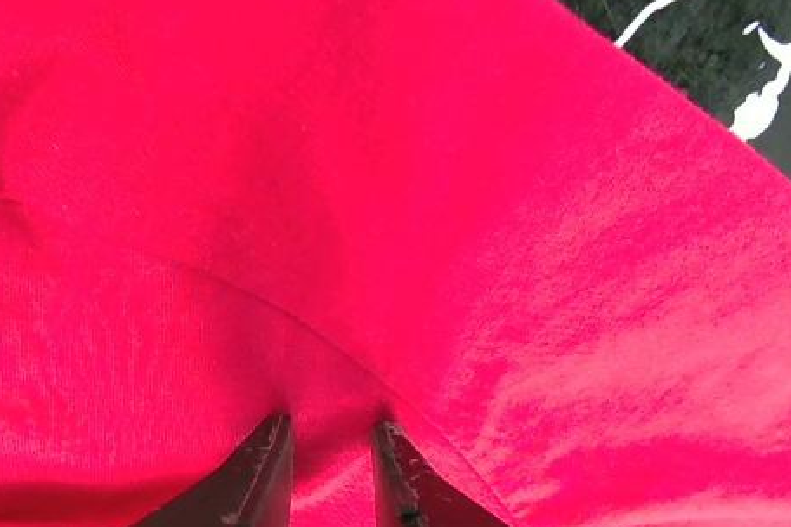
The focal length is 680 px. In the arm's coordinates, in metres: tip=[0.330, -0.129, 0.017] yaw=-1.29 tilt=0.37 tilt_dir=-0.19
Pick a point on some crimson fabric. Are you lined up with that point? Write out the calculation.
Crimson fabric: at (139, 191)
Going straight down, the gripper lands at: (332, 437)
Gap right in the picture ≈ -0.034 m
Gap up in the picture ≈ 0.056 m
Picture right, in the arm's axes = (cos(yaw), sin(yaw)) = (cos(-1.29), sin(-1.29)) = (0.277, -0.961)
Picture up, in the arm's axes = (-sin(yaw), cos(yaw)) = (0.961, 0.277)
Move = gap right · picture right + gap up · picture up = -0.034 · (0.277, -0.961) + 0.056 · (0.961, 0.277) = (0.044, 0.048) m
Goal = tip + move = (0.330, -0.129) + (0.044, 0.048) = (0.374, -0.081) m
Distance to move = √(0.044² + 0.048²) = 0.065 m
Lined up (within 0.02 m)? 0.065 ≥ 0.02, so no
